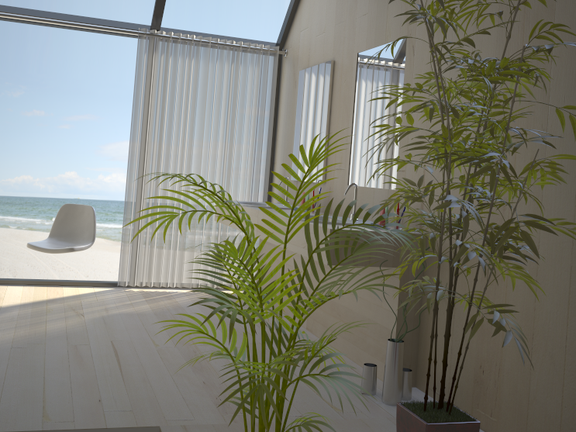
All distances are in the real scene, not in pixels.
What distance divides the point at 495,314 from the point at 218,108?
12.7ft

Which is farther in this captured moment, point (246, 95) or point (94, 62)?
point (94, 62)

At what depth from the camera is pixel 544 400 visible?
2.69 m

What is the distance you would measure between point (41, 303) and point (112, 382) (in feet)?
5.86

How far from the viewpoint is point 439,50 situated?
7.15 ft

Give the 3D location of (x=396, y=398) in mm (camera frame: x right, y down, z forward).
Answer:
(496, 831, 3250)

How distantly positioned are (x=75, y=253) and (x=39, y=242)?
10838 mm

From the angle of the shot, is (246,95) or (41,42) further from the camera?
(41,42)

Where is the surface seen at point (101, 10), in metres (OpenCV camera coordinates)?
(-4.20, -4.63, 15.05)

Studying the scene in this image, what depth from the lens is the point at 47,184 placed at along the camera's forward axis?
592 inches

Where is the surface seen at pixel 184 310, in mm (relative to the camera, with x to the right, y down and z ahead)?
(-735, 669, 4936)

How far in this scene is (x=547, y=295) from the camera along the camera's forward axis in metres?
2.68

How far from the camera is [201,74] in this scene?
220 inches

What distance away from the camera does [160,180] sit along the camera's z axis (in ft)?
18.1

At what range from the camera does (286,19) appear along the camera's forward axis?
5684 mm

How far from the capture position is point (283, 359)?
2.08 metres

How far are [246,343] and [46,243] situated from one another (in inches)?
135

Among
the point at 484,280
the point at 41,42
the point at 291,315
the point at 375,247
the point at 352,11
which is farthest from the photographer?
the point at 41,42

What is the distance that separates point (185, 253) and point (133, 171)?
81 centimetres

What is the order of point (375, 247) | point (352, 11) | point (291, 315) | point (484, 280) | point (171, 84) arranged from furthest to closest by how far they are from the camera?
point (171, 84) → point (291, 315) → point (352, 11) → point (375, 247) → point (484, 280)

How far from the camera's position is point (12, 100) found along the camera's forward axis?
576 inches

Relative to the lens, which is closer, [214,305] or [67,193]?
[214,305]

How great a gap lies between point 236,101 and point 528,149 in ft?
10.7
